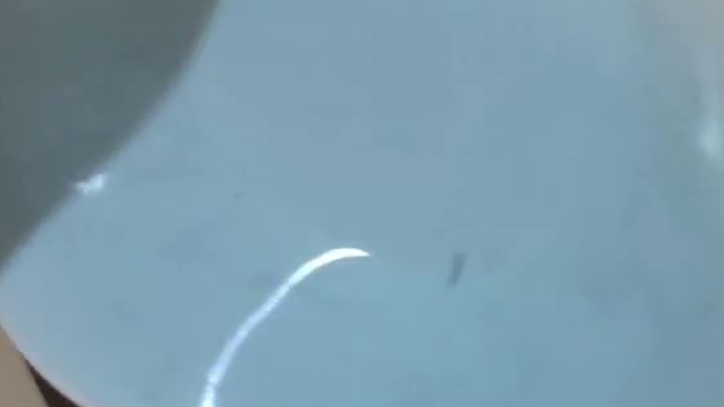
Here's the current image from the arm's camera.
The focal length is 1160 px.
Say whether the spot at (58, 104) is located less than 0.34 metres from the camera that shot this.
yes
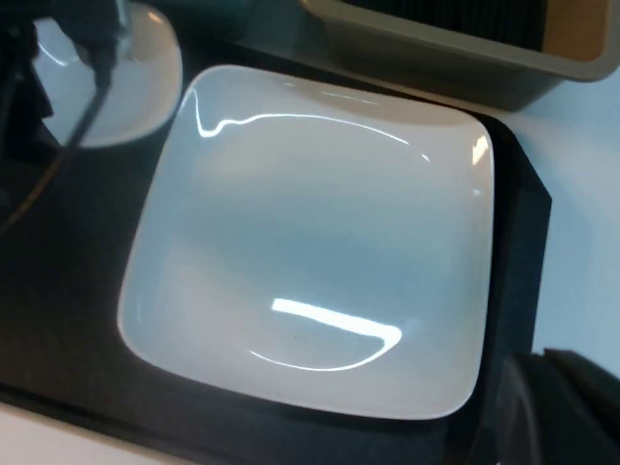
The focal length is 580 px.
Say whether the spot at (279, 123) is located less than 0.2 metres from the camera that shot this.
no
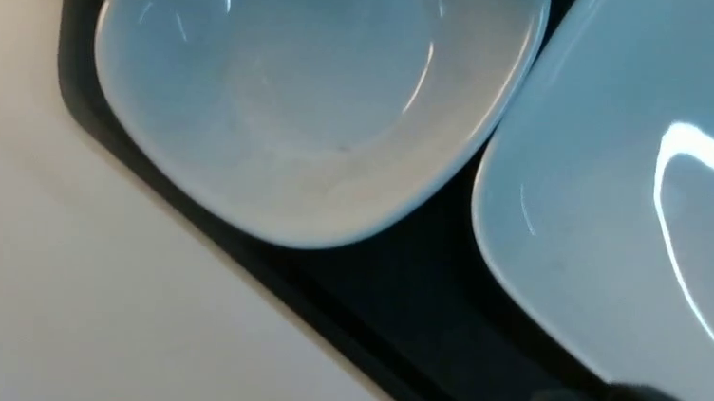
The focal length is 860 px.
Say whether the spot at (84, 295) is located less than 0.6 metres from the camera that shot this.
yes
